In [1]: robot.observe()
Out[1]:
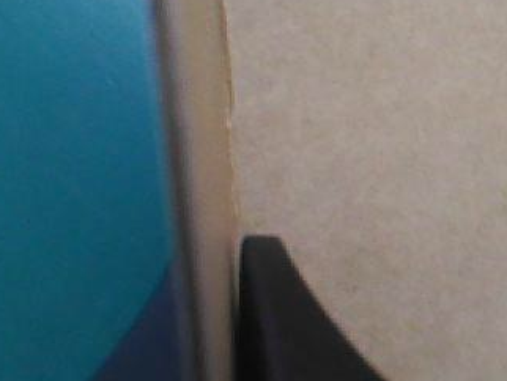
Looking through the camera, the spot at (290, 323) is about 9 cm away.
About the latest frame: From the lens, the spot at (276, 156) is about 28 cm away.
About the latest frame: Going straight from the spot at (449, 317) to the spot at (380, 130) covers 7 cm.
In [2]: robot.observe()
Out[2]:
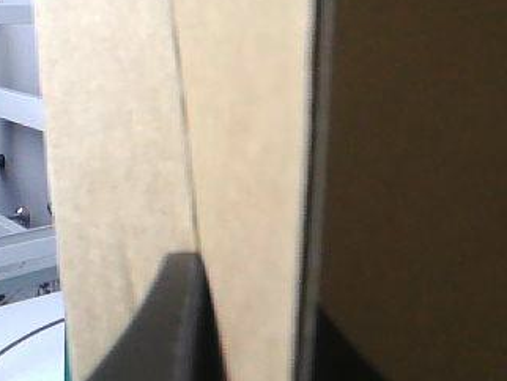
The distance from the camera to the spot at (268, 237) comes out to 8 cm.
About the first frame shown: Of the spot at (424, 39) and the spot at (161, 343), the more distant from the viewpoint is the spot at (424, 39).
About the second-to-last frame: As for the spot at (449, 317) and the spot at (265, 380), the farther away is the spot at (449, 317).
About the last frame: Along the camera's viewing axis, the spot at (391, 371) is 19 cm out.
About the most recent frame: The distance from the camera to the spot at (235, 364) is 9 cm.
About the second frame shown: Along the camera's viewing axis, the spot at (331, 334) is 9 cm out.
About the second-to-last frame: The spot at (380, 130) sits 27 cm from the camera.
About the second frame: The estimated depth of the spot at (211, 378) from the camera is 9 cm.
